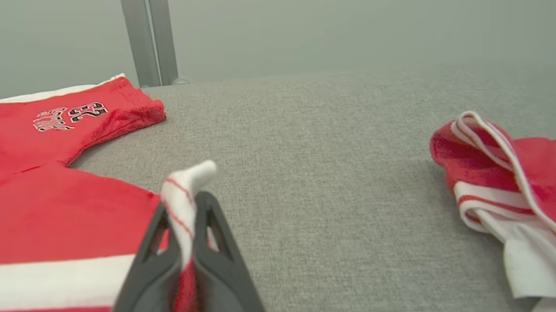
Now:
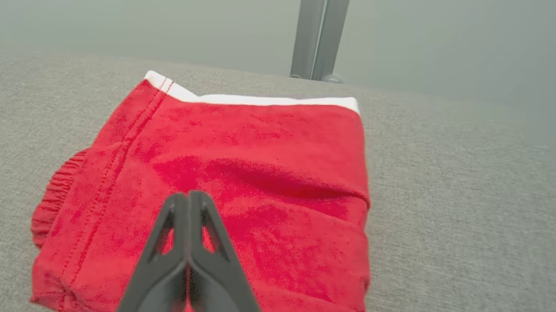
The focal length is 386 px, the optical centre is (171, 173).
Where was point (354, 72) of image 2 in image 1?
[199, 71]
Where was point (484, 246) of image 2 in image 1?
[236, 223]
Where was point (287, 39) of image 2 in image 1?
[126, 55]
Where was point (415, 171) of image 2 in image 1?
[184, 160]
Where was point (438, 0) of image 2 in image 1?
out of view
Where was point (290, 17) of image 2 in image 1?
[121, 33]
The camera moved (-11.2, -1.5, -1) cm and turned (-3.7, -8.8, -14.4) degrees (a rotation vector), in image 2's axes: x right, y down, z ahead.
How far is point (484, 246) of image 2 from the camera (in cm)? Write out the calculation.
In image 1: (236, 223)
Lens distortion: too large to triangulate
Estimated depth ≈ 20.4 cm
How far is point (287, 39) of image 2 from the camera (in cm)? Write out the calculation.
In image 1: (126, 55)
Lens distortion: small
Without the rotation = (126, 55) rotated by (3.7, 8.8, 14.4) degrees = (219, 27)
Shift in x = 219 − 287 = -68 px
Pixels from centre = 219 − 171 = 48 px
Depth = (focal length × move right − pixels from centre × move ahead) / shift = (386 × (-11.2) − 48 × (-1)) / (-68) = (-4323.2 − (-48)) / (-68) = -4275.2 / (-68) = 62.9 cm
